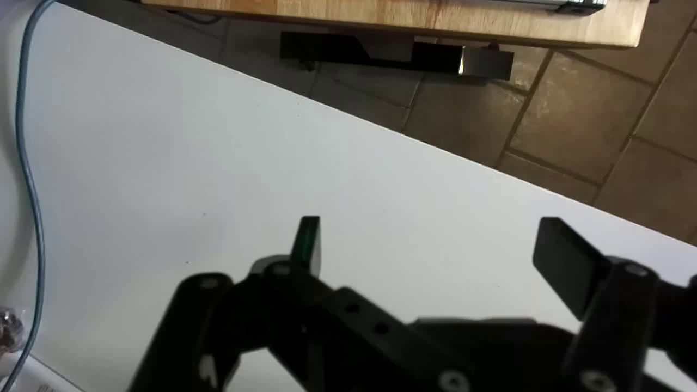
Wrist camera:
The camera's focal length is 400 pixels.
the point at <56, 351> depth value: 663 mm
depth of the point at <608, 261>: 126 mm
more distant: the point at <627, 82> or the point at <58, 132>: the point at <627, 82>
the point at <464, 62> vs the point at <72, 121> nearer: the point at <72, 121>
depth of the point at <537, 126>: 1149 mm
